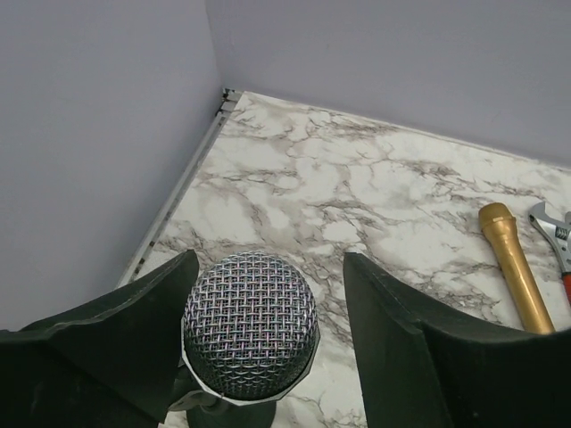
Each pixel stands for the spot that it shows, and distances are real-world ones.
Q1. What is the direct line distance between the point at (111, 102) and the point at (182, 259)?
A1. 38.9 centimeters

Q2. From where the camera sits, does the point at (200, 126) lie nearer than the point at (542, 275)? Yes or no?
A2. No

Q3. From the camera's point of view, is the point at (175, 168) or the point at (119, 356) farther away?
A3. The point at (175, 168)

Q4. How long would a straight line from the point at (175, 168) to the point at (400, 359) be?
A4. 60.1 centimeters

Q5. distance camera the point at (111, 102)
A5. 43.4 centimeters

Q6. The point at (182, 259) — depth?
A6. 13.1 centimeters

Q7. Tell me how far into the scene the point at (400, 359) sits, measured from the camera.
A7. 8.0 centimeters

